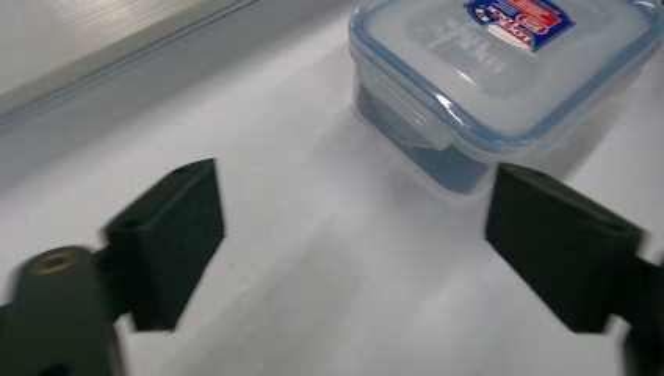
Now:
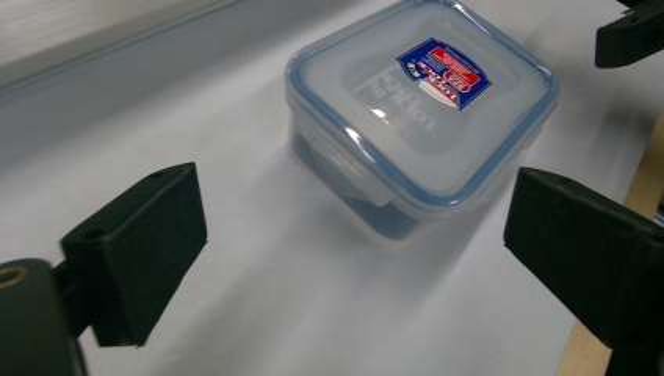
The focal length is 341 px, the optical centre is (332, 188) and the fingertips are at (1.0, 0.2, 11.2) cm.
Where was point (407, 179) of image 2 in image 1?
[473, 119]
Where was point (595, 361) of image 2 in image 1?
out of view
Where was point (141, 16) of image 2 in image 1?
out of view
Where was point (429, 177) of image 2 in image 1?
[498, 118]
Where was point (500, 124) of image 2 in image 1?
[583, 65]
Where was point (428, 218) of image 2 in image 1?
[497, 160]
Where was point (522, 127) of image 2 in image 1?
[612, 68]
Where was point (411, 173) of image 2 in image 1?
[476, 114]
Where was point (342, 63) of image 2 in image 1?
[406, 12]
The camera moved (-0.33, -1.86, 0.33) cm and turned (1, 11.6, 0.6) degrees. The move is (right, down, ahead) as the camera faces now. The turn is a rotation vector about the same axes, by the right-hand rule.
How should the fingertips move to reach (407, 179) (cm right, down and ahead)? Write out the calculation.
In image 1: (473, 119)
Lens distortion: small
With the camera's turn undone = (473, 119) rotated by (-1, -11.6, -0.6) degrees = (396, 128)
Disparity in y = 128 - 179 = -51 px
Pixels from centre = 128 - 188 = -60 px
Depth = (focal length · move down - pixels from centre · move ahead) / disparity = (341 · (-1.86) - (-60) · 0.33) / (-51) = (-634.26 - (-19.8)) / (-51) = -614.46 / (-51) = 12.0 cm
Right of the camera = (x - centre x) · depth / focal length = (407 - 332) · 12.0 / 341 = 2.6 cm
Down from the camera = (y - centre y) · depth / focal length = (179 - 188) · 12.0 / 341 = -0.3 cm
Offset = (right, down, depth) - fingertips = (2.6, -0.3, 12.0) - (1.0, 0.2, 11.2) = (1.6, -0.5, 0.8) cm
Would the fingertips close on that exact spot? maybe
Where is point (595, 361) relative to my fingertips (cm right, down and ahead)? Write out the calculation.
In image 1: out of view, so can't triangulate
Depth by eye ≈ 15.5 cm
Right of the camera = (x - centre x) · depth / focal length = (595 - 332) · 15.5 / 341 = 12.0 cm
Down from the camera = (y - centre y) · depth / focal length = (361 - 188) · 15.5 / 341 = 7.9 cm
Offset = (right, down, depth) - fingertips = (12.0, 7.9, 15.5) - (1.0, 0.2, 11.2) = (11.0, 7.7, 4.3) cm
Would the fingertips close on that exact spot? no
